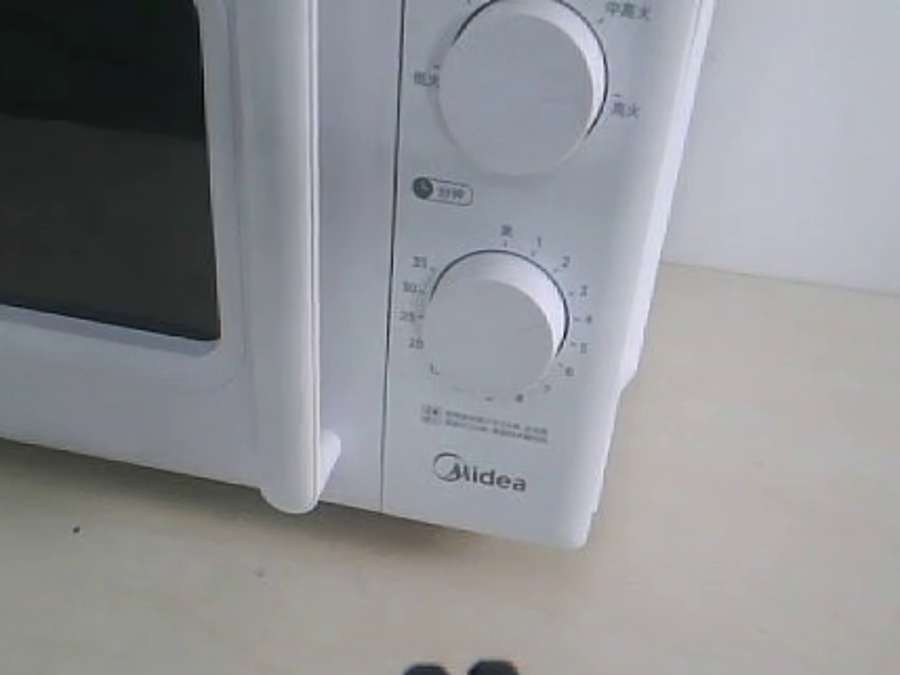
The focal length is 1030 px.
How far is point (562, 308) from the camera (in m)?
0.335
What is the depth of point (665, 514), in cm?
45.6
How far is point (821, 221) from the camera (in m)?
0.643
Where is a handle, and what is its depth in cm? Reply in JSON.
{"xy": [274, 32], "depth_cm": 27.9}
